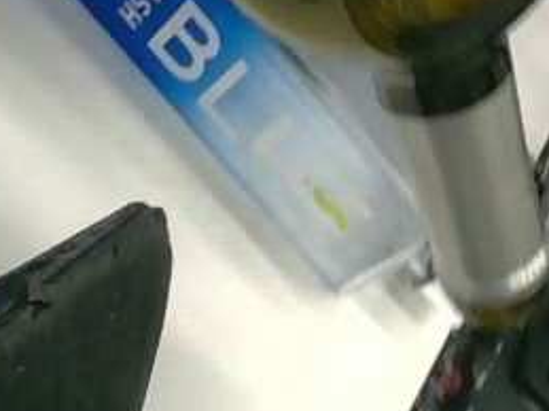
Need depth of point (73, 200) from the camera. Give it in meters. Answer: About 0.300 meters
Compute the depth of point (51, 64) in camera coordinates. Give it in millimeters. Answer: About 315 millimeters
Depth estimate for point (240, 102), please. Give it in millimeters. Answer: About 313 millimeters
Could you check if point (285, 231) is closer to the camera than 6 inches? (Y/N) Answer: N
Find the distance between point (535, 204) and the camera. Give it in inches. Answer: About 7.9 inches
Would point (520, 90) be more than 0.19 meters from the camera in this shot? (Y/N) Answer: Y
